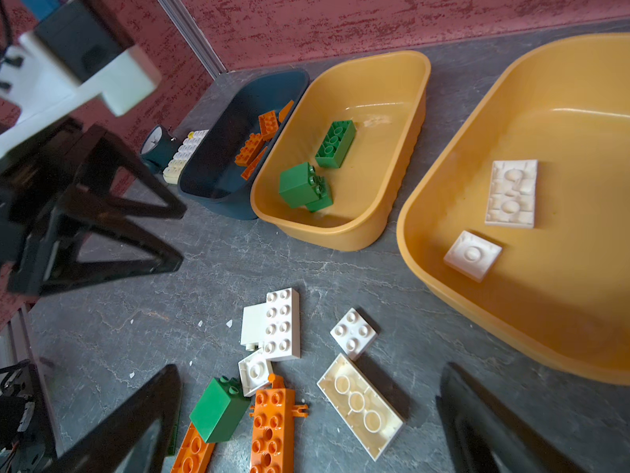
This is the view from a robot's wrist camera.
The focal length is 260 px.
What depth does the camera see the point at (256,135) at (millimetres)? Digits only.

470

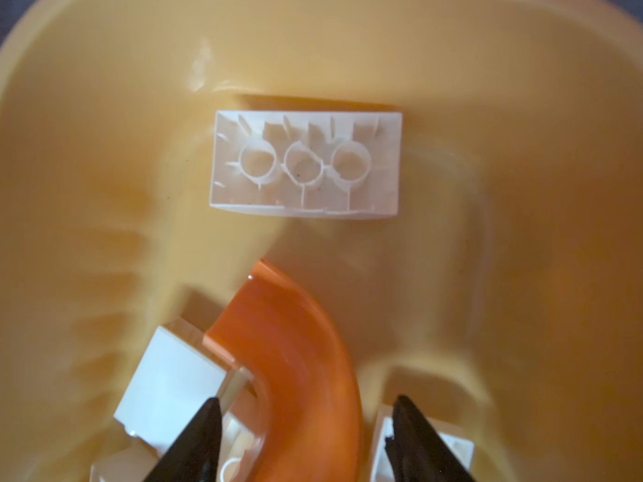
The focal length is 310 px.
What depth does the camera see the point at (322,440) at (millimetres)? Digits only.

103

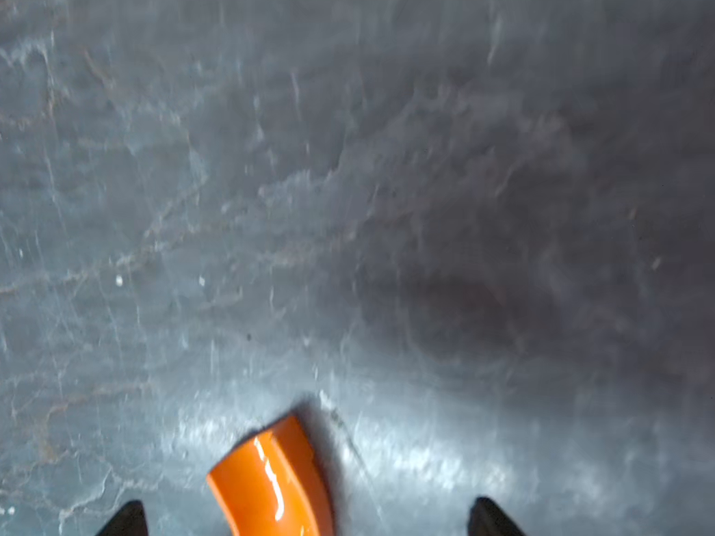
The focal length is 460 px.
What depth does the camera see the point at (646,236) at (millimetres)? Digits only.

139

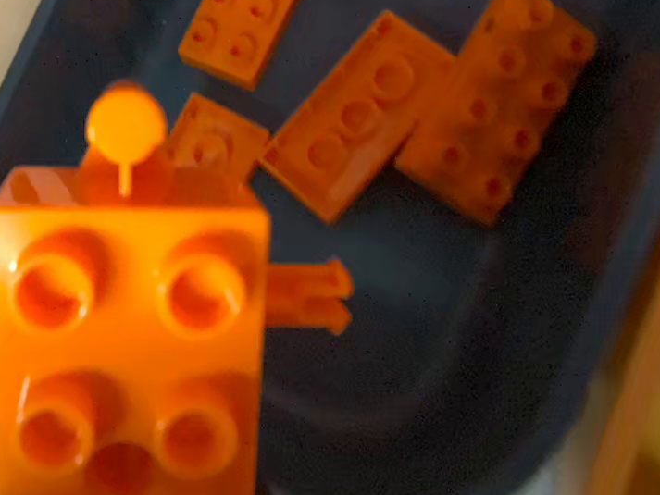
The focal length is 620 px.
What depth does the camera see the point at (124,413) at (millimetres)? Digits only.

72

